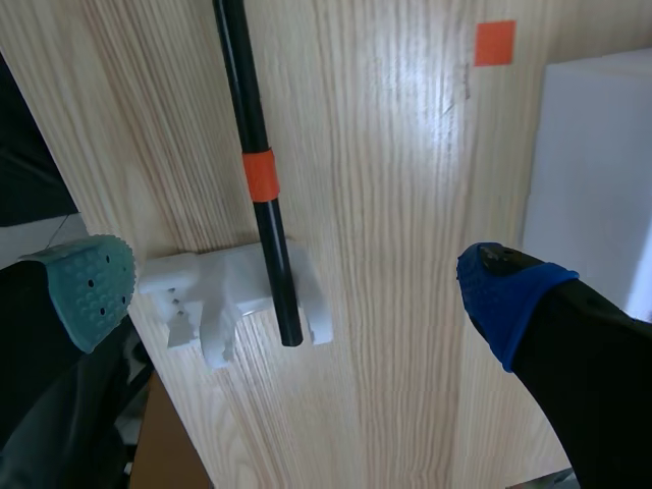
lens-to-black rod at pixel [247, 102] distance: 6 inches
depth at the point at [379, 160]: 8 inches
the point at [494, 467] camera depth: 15 inches
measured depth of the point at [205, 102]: 7 inches
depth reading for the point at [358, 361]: 11 inches
